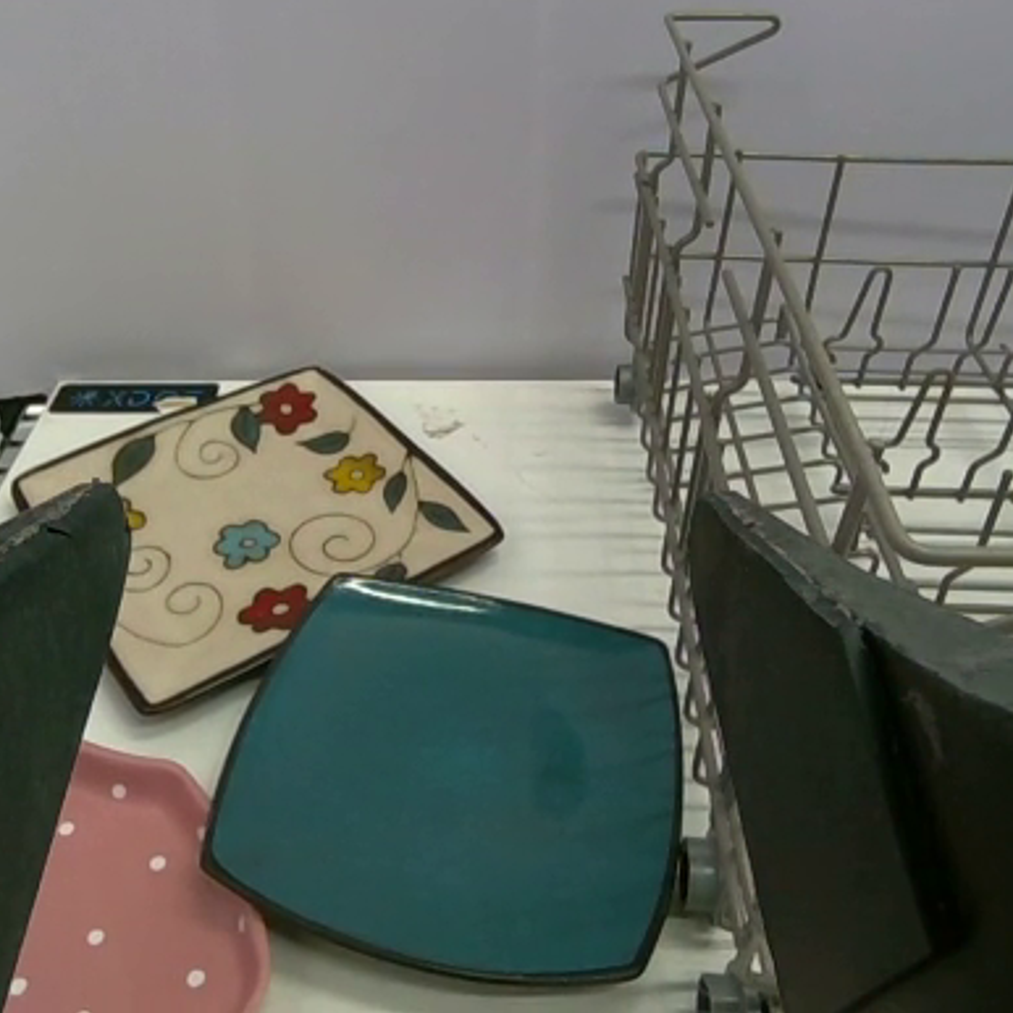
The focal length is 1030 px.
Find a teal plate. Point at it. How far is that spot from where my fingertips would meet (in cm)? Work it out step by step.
Where the fingertips would meet: pixel (402, 512), depth ≈ 14.9 cm
Teal plate: pixel (450, 793), depth ≈ 42.5 cm
Ahead = object depth - fingertip depth = 42.5 - 14.9 = 27.6 cm
Right of the fingertips ≈ 1.0 cm
Down from the fingertips ≈ 14.8 cm
Distance = √(ahead² + right² + down²) = √(27.6² + 1.0² + 14.8²) = 31.3 cm
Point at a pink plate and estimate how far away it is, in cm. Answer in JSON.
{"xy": [135, 935], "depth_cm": 38.7}
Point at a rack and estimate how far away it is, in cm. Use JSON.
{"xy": [998, 373], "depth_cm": 67.0}
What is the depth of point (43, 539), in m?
0.121
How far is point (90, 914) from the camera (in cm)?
39.5
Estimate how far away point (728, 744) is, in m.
0.129
